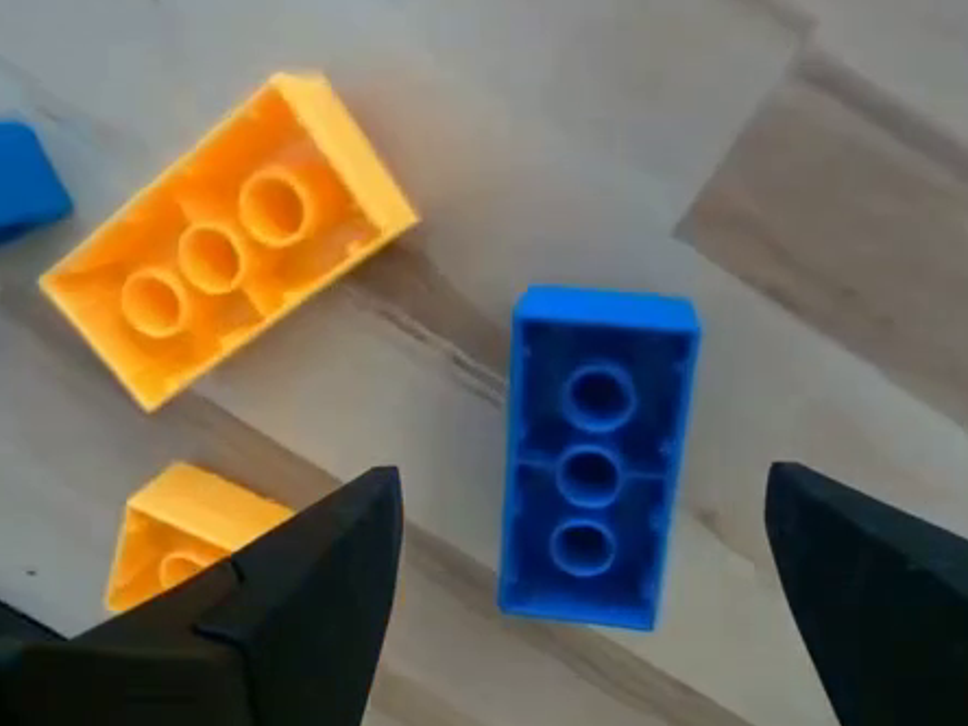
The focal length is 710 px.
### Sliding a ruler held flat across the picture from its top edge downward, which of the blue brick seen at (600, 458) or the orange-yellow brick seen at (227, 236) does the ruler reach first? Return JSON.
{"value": "the orange-yellow brick"}

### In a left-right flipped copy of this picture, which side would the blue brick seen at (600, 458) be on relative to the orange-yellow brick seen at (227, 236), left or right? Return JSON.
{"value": "left"}

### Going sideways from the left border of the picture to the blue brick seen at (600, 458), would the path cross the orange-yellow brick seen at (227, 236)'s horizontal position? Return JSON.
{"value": "yes"}

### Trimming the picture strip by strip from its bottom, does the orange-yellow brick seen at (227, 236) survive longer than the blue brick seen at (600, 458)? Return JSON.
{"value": "yes"}

